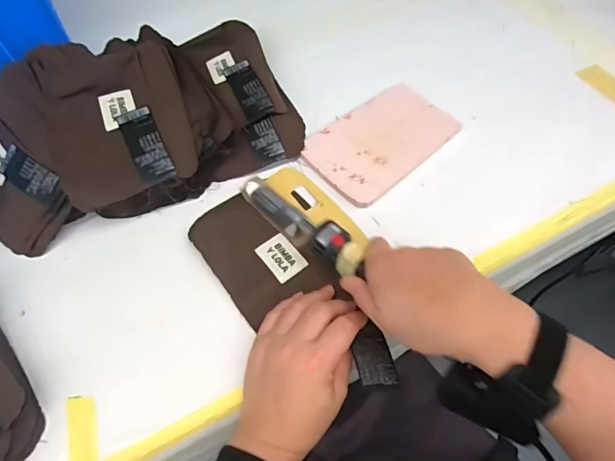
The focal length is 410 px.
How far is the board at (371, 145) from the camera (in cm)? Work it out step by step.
Edges: (326, 182), (426, 99)
Real span ≈ 15.8 cm
Span in pixels = √((426 - 326)² + (182 - 99)²) = 130 px
Distance from the camera = focal length · real span / span in pixels = 410 · 15.8 / 130 = 49.8 cm
